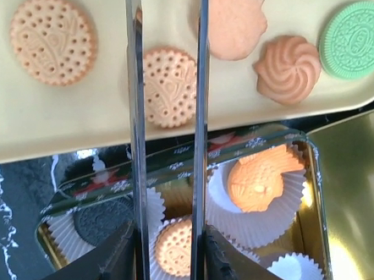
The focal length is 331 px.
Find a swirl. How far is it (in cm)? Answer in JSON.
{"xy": [288, 68], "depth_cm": 20.0}
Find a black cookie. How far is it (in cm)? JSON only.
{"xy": [101, 221], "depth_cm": 22.9}
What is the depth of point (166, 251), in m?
0.234
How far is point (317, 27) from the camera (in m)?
0.204
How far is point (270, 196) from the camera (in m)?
0.220
